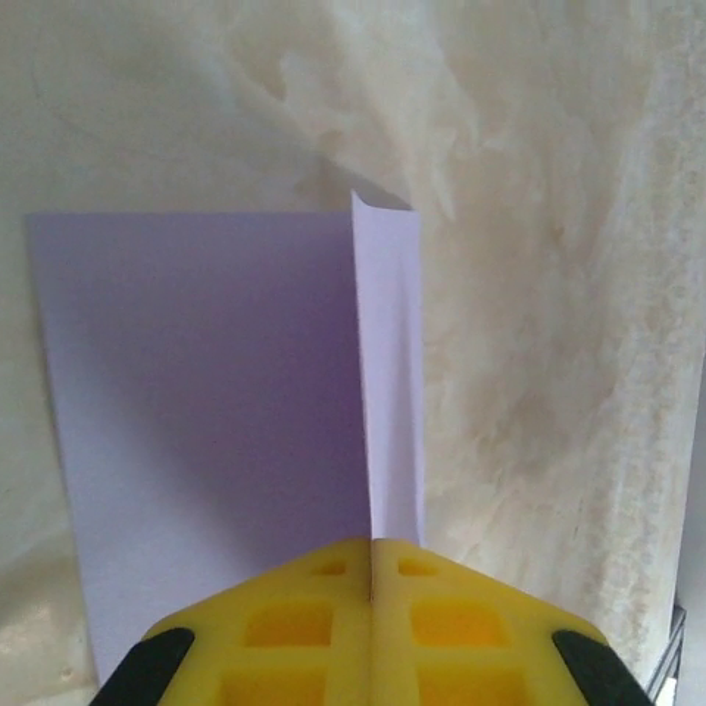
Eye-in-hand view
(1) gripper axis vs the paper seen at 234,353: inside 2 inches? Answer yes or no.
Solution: Yes
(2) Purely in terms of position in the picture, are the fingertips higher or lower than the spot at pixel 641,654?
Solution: The fingertips are higher in the picture.
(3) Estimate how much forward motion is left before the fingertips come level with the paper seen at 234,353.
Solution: Estimated 1.3 inches.
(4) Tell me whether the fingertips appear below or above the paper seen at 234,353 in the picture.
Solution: In the picture, the fingertips are below the paper seen at 234,353.
